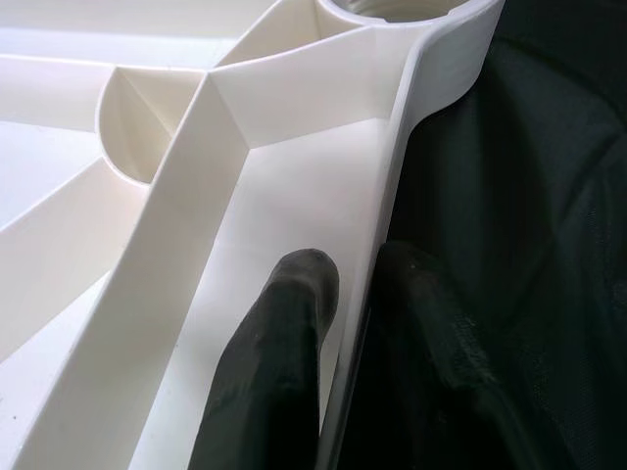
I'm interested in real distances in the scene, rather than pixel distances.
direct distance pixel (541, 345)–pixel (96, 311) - 10.8 cm
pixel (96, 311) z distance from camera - 9.5 cm
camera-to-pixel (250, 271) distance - 13.3 cm
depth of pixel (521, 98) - 13.5 cm
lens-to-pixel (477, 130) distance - 13.4 cm
